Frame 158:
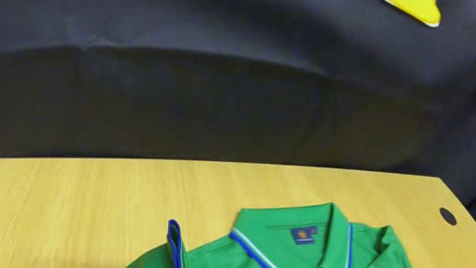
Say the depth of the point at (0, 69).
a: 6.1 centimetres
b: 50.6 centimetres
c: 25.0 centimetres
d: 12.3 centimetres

c

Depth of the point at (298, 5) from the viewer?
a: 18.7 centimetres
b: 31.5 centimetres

b

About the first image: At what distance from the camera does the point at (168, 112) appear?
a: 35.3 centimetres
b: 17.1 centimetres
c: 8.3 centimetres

a

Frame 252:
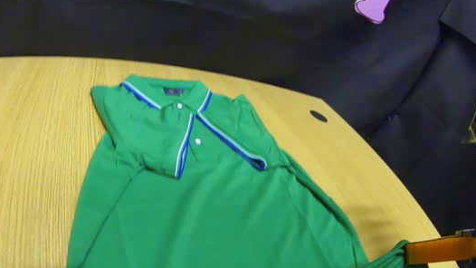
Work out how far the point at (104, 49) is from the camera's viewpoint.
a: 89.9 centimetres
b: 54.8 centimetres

b

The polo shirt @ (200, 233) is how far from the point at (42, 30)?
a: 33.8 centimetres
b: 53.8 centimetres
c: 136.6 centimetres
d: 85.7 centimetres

b

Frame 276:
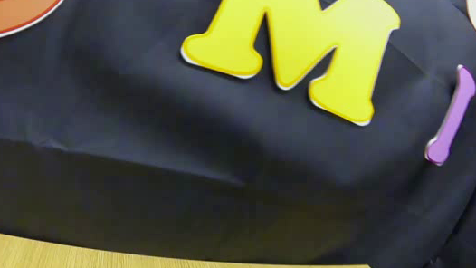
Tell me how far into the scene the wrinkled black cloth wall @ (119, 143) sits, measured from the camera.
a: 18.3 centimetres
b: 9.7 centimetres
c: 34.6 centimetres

c

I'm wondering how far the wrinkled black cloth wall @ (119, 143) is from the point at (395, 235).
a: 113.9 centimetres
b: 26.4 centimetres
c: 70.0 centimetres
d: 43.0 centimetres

c

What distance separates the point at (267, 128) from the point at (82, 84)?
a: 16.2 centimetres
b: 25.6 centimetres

b

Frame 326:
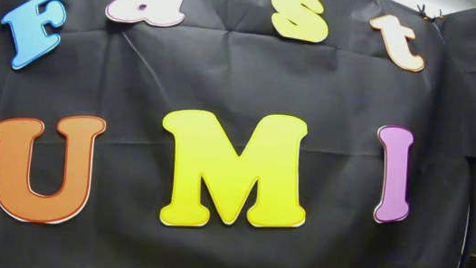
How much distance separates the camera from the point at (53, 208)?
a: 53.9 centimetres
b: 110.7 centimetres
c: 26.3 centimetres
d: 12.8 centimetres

a

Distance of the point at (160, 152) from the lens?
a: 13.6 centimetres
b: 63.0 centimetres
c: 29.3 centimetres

b

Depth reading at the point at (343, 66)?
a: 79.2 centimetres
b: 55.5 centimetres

a

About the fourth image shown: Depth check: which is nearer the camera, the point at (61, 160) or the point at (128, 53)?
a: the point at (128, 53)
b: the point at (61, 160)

b

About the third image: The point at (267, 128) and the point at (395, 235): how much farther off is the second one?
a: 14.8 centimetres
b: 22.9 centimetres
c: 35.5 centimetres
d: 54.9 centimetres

b

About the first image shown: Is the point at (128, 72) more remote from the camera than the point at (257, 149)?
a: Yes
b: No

b

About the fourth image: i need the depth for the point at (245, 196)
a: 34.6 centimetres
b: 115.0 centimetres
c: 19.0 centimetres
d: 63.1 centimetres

d

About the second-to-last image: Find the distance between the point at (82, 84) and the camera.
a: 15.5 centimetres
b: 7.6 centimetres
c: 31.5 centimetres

c

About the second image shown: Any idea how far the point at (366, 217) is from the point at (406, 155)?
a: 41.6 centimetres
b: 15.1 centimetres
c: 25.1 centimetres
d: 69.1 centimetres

d

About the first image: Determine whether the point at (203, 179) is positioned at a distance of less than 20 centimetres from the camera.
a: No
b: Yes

a

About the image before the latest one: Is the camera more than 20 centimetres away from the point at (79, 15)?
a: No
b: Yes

b

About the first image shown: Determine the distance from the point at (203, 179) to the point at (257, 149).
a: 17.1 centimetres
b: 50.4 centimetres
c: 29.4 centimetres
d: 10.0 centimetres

d

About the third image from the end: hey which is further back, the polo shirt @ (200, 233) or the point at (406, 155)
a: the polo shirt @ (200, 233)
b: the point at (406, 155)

b

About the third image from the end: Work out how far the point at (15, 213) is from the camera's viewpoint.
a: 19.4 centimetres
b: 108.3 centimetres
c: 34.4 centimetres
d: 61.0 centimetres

a

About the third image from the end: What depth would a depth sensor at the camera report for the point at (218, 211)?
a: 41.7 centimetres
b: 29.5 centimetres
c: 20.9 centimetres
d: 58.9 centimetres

b

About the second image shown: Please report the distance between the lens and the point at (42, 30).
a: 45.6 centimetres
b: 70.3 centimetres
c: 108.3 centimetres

a

